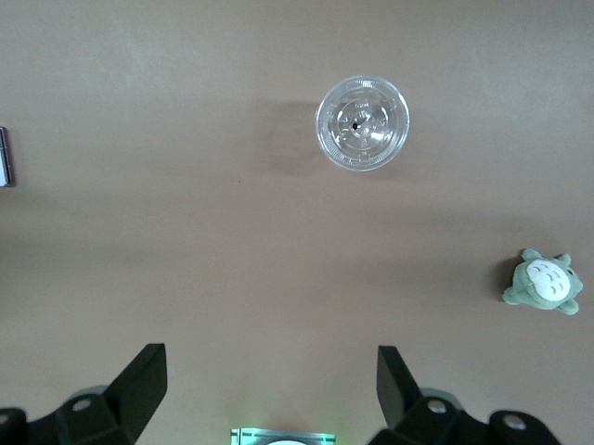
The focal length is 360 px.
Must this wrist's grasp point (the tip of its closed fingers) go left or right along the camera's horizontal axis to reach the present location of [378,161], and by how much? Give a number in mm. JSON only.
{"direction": "right", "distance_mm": 96}

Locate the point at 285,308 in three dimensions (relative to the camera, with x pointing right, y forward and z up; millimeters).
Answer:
(-23, 598, -140)

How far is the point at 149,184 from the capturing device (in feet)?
1.772

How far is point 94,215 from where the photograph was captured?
1.817 ft

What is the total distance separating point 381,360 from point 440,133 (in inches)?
18.00

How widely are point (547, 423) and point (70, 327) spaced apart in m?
0.875

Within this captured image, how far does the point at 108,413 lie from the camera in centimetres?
10.7

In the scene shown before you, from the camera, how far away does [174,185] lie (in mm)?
541

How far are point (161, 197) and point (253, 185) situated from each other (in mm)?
143

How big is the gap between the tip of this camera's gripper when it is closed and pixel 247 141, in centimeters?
40.7

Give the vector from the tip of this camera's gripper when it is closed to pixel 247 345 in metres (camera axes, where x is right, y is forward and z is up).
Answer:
(-0.079, 0.453, -0.149)

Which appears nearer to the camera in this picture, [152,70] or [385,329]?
[152,70]

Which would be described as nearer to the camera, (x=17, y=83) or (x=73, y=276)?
(x=17, y=83)

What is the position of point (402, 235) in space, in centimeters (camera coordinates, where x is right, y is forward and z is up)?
(16.2, 56.4, -1.9)

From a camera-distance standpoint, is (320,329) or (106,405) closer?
(106,405)

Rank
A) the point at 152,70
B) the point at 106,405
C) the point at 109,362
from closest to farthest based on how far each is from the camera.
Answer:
the point at 106,405 → the point at 152,70 → the point at 109,362

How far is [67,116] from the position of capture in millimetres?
513

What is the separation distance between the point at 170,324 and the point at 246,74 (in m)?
0.419

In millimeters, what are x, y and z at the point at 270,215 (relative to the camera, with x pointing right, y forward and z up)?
(-44, 554, 13)

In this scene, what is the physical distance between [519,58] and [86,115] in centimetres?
61.5

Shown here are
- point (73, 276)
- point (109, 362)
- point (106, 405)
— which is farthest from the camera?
point (109, 362)

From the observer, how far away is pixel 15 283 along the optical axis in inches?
23.04

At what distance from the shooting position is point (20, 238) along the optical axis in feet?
1.850

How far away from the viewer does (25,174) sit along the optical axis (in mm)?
536

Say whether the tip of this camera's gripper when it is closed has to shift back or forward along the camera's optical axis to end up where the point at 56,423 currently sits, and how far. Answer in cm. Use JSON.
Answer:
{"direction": "back", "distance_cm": 6.2}

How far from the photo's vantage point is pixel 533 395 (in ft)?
2.116

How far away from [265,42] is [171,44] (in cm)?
12.9
